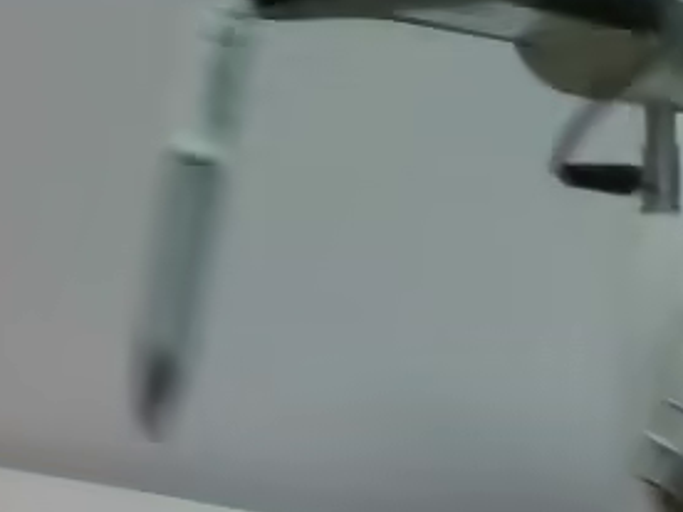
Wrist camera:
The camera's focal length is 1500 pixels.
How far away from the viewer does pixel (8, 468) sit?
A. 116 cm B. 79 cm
B
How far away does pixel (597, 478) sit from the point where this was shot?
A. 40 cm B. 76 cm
B
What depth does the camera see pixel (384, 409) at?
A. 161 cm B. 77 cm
B
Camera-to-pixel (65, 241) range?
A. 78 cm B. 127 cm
A
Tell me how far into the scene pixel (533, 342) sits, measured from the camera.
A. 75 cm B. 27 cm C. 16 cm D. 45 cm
A
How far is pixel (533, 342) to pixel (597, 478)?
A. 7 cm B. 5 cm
A
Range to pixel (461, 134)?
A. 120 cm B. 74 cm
B
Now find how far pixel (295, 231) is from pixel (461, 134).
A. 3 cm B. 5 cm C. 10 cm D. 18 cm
C
